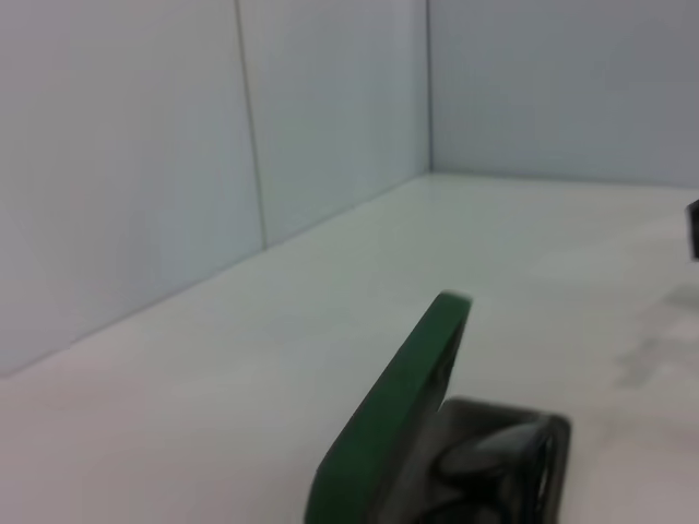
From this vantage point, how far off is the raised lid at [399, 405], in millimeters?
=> The raised lid at [399, 405] has a depth from the camera of 238 mm.
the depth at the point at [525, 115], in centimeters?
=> From the lens, the point at [525, 115] is about 85.7 cm away.
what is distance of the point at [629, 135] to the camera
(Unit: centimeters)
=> From the viewpoint of this photo, the point at [629, 135] is 80.4 cm away.
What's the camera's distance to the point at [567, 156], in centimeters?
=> From the viewpoint of this photo, the point at [567, 156] is 85.0 cm away.
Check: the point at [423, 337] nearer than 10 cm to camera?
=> no
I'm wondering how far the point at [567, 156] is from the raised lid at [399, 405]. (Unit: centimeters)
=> The actual distance between the raised lid at [399, 405] and the point at [567, 156] is close to 69.3 cm.
